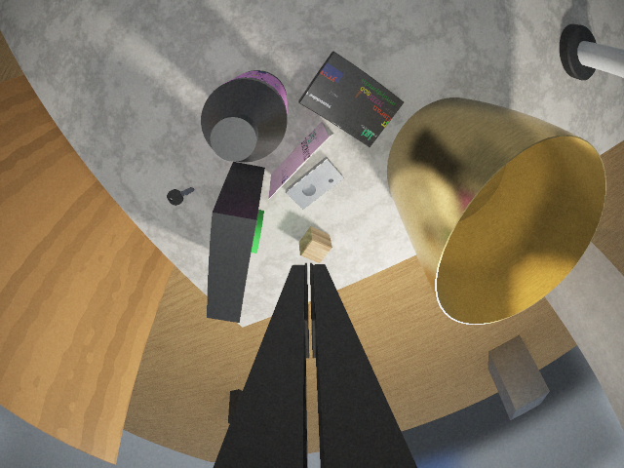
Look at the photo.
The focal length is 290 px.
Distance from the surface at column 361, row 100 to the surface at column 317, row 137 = 6.7 cm
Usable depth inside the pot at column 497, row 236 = 17.7 cm
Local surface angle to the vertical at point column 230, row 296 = 90 degrees
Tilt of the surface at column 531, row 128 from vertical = 2 degrees
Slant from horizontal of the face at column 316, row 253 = 0 degrees
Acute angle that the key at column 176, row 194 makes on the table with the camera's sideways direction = 18 degrees
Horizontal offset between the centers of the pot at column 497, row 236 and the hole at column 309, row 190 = 20.0 cm
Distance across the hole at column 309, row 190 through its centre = 1.7 cm
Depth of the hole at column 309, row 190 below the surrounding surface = 0.7 cm
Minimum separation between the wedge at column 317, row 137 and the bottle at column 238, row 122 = 3.9 cm
